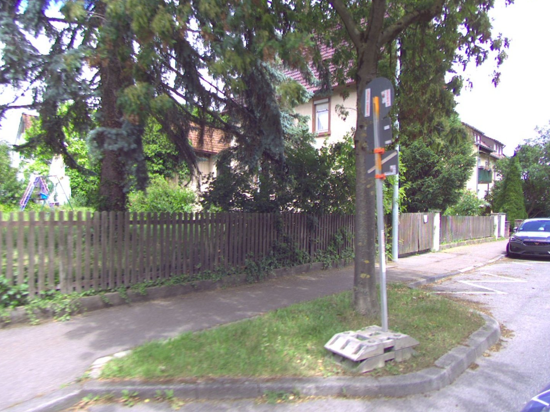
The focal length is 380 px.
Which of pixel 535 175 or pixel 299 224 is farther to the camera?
pixel 535 175

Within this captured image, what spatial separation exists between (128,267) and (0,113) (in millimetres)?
3278

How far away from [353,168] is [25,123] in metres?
7.37

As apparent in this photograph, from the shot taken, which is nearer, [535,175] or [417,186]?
[417,186]

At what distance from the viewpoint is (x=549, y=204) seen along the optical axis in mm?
34811

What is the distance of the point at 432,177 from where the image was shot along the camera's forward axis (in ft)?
48.7

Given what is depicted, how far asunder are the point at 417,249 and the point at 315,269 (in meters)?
6.83

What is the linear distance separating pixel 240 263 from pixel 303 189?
293 cm

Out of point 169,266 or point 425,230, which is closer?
point 169,266

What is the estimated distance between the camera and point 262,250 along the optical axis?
771 cm

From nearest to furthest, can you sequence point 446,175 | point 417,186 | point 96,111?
point 96,111 < point 446,175 < point 417,186

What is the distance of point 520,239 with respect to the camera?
1457cm

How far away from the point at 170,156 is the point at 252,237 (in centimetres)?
325

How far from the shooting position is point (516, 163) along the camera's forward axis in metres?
30.7

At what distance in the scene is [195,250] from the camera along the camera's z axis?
6.30 meters

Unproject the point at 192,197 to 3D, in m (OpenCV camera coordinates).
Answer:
(-1.82, -0.17, 8.27)

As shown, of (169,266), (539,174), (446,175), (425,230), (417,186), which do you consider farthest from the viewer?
(539,174)

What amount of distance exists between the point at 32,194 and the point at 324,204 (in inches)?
737

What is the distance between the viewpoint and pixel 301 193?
9.41 m

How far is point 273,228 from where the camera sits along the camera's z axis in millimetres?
7788

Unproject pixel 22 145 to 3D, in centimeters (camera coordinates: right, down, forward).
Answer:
(-628, -147, 894)

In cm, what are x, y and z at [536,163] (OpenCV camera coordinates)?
(1836, -291, 2893)

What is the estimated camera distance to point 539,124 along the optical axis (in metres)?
29.7
